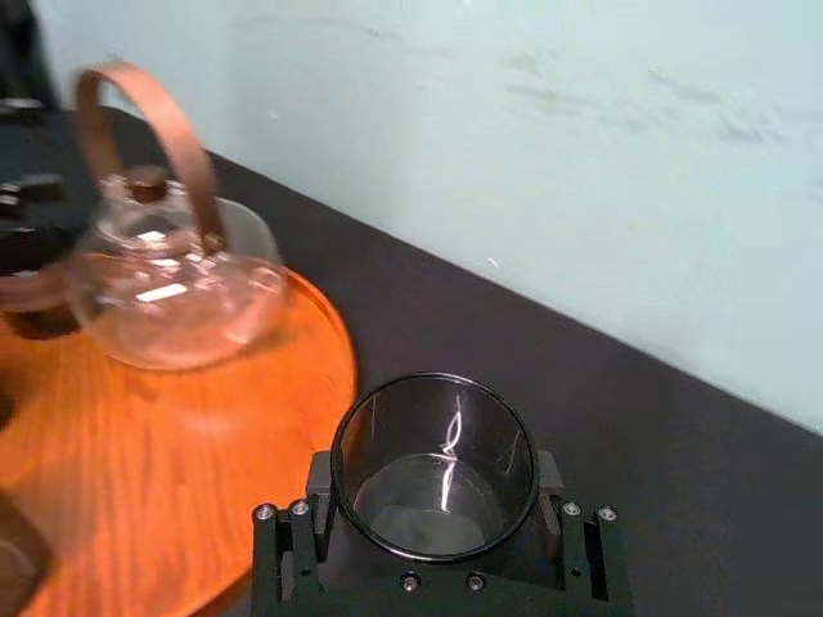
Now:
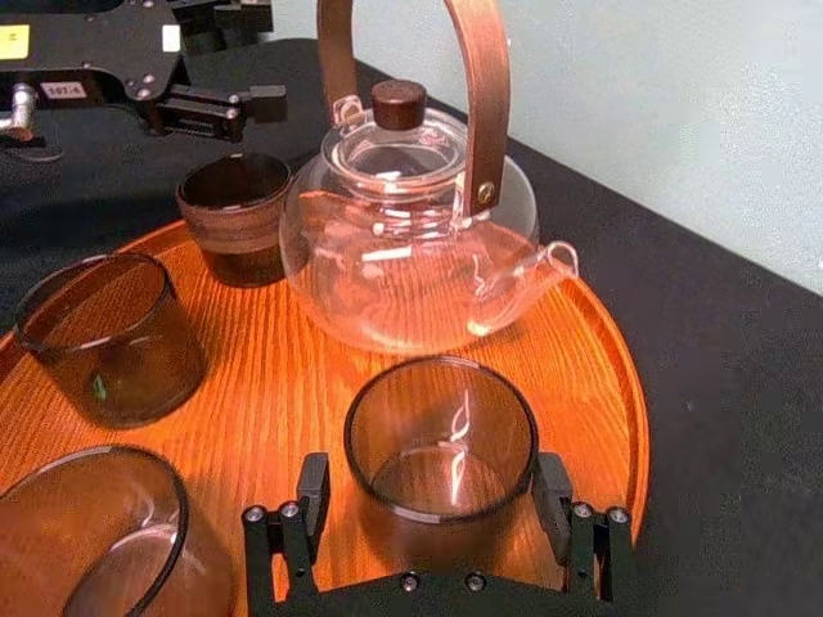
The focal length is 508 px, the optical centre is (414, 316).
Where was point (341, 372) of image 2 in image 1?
[136, 389]
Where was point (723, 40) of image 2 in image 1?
[398, 114]
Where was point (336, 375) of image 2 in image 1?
[132, 393]
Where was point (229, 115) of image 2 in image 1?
[11, 201]
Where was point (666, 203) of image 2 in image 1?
[398, 227]
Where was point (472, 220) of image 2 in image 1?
[213, 261]
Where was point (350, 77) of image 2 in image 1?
[112, 159]
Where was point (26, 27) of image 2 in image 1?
out of view
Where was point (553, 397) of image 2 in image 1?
[303, 378]
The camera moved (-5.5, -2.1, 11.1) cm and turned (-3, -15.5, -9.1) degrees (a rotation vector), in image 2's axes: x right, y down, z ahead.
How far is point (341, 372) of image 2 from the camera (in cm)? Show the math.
In image 1: (136, 389)
Lens distortion: small
Without the rotation = (136, 389) rotated by (3, 15.5, 9.1) degrees = (290, 326)
Disparity in x = 290 − 341 = -51 px
Pixels from centre = 290 − 414 = -124 px
Depth = (focal length × move right − pixels from centre × move ahead) / disparity = (508 × (-5.5) − (-124) × 11.1) / (-51) = (-2794 − (-1376.4)) / (-51) = -1417.6 / (-51) = 27.8 cm
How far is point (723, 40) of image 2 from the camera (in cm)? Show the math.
In image 1: (398, 114)
Lens distortion: small
Without the rotation = (398, 114) rotated by (3, 15.5, 9.1) degrees = (576, 85)
Disparity in x = 576 − 723 = -147 px
Pixels from centre = 576 − 414 = 162 px
Depth = (focal length × move right − pixels from centre × move ahead) / disparity = (508 × (-5.5) − 162 × 11.1) / (-147) = (-2794 − 1798.2) / (-147) = -4592.2 / (-147) = 31.2 cm
